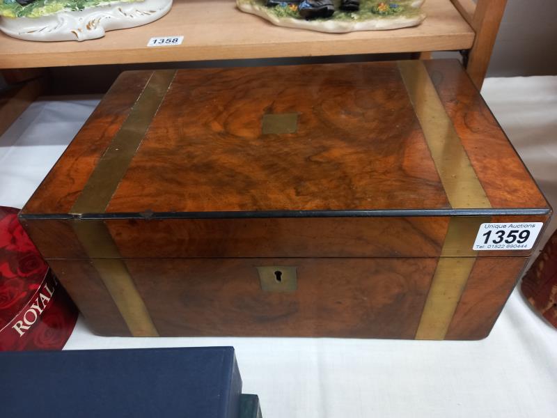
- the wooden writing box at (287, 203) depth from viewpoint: 0.487 meters
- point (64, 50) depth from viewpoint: 0.656 meters
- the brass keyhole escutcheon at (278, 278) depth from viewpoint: 0.526 meters
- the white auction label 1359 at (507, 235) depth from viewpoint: 0.481 meters
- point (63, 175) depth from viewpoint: 0.529 meters
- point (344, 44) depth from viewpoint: 0.633 meters
